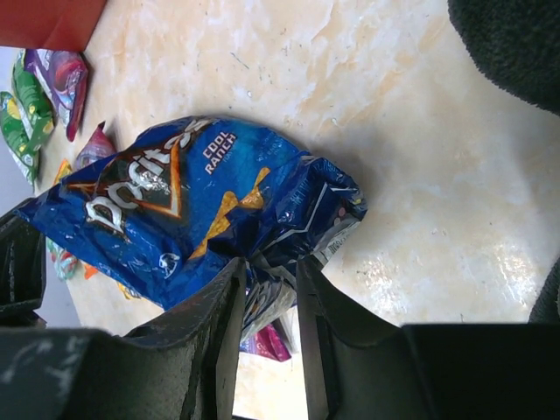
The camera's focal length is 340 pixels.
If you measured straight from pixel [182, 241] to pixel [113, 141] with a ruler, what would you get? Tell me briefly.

Straight-line distance, pixel [182, 241] to pixel [113, 141]: 0.288 m.

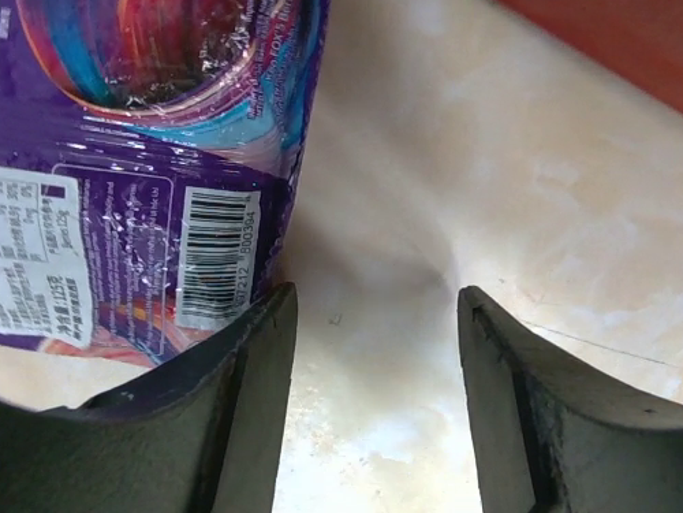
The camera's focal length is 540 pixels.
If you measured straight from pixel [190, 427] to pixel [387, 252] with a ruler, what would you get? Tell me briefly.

Straight-line distance, pixel [190, 427] to pixel [387, 252]: 0.092 m.

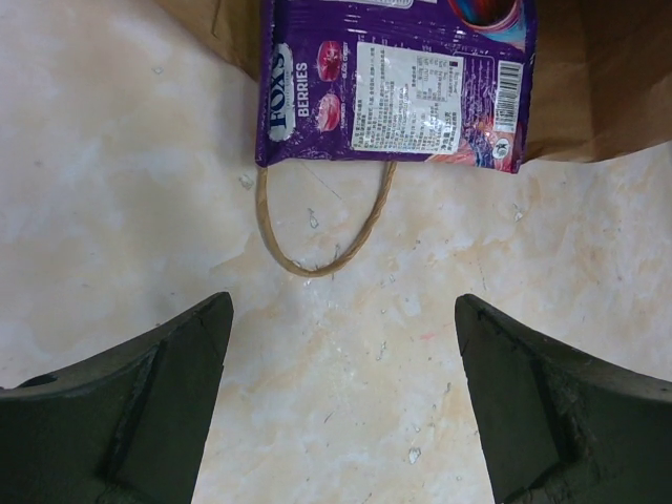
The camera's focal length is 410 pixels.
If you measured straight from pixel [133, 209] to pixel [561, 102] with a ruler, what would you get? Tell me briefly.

Straight-line distance, pixel [133, 209] to pixel [561, 102]: 0.246 m.

